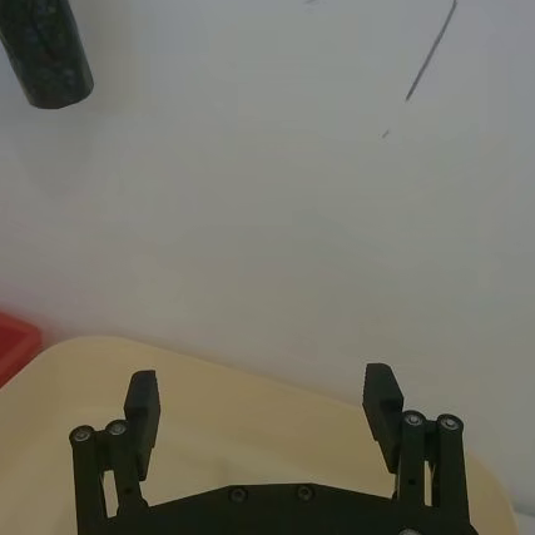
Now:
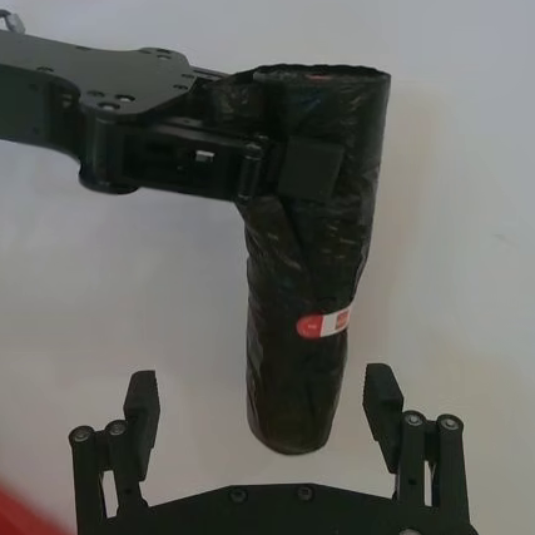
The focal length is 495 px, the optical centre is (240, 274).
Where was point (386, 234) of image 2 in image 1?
out of view
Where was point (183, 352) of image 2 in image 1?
[5, 101]
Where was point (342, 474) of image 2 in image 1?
[149, 152]
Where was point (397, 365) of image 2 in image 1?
[156, 41]
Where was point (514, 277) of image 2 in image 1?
out of view
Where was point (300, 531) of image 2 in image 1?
on the gripper
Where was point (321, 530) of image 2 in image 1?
on the gripper
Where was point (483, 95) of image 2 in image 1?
out of view
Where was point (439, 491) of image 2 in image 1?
on the gripper
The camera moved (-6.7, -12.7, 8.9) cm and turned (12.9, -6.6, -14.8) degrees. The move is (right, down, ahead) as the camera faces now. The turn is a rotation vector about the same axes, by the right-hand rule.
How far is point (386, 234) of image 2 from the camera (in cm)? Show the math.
Same point in image 1: out of view, so can't triangulate
Depth by eye ≈ 24.6 cm
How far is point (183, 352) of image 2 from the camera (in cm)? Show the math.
Same point in image 1: (5, 101)
Lens distortion: small
Without the rotation = (5, 101) rotated by (-12.9, 6.6, 14.8) degrees = (115, 181)
Shift in y = 181 - 352 = -171 px
Pixels from centre = 181 - 274 = -93 px
Depth = (focal length * move down - pixels from centre * move ahead) / shift = (495 * (-12.7) - (-93) * 8.9) / (-171) = (-6286.5 - (-827.7)) / (-171) = -5458.8 / (-171) = 31.9 cm
